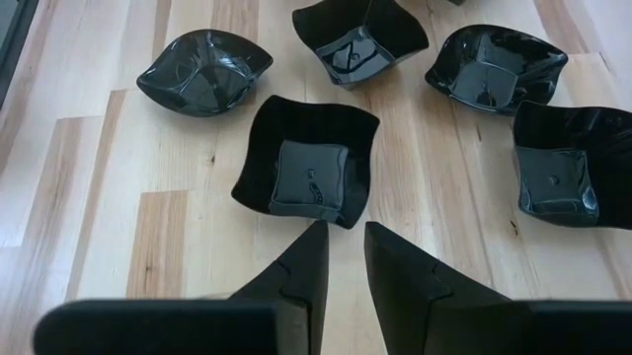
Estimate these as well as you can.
**Is the target, the leaf-shaped dish at column 574, row 141, left or right of where the fingers are?**
Right.

**What's the left-right separation from the fingertips to the black mini plate at column 204, row 72?**
101 mm to the left.

**Measured only along the gripper's pointing direction, how far away from the fingertips is the leaf-shaped dish at column 574, row 141?**
125 mm.

**How much lateral travel brings the tool tip in line with the glossy black plate at column 497, row 69?**
135 mm to the right.

**Based on the hand-eye camera, up or down to aim at the black mini plate at column 204, row 72?**
Up.

**image from the wrist: is it up or down to get on the glossy black plate at column 497, row 69**
Up.

**Would a 100 mm advance of the TCP along its approach vector fall short of the black mini plate at column 204, row 72? Yes or no?**
Yes.

